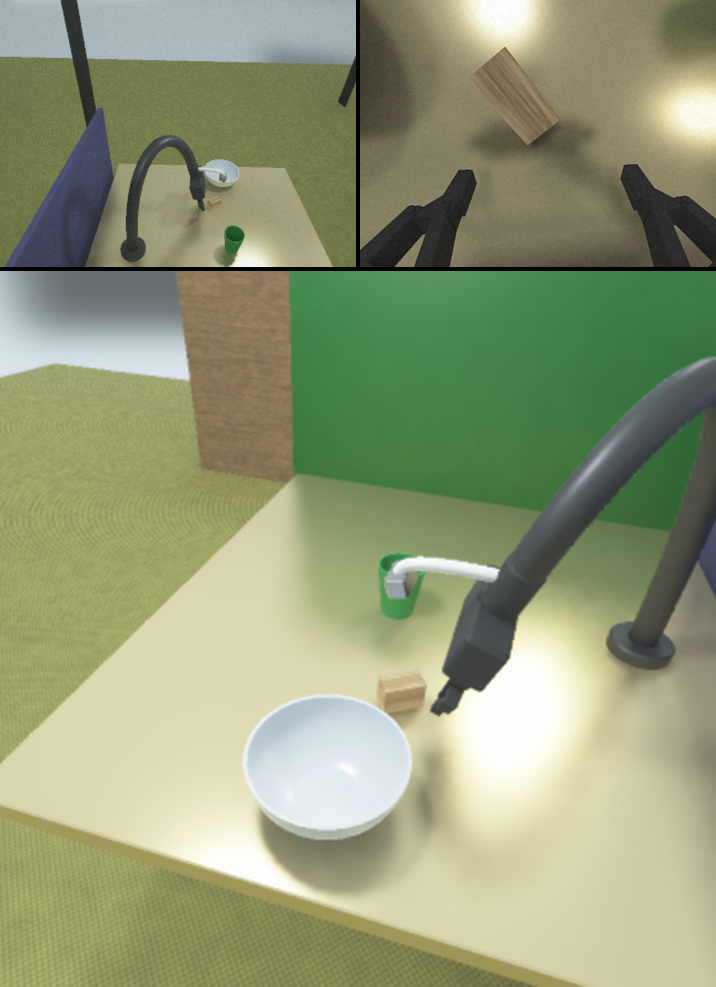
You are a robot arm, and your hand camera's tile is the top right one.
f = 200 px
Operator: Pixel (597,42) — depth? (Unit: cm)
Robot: It's 15.0 cm away.
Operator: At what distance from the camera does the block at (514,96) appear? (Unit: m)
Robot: 0.122 m from the camera.
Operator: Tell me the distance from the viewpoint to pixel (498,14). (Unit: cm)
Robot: Pixel (498,14) sits about 14.3 cm away.
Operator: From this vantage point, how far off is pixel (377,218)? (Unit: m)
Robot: About 0.182 m from the camera.
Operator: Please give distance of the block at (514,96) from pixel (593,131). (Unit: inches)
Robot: 3.2 in or so.
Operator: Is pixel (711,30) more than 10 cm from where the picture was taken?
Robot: Yes
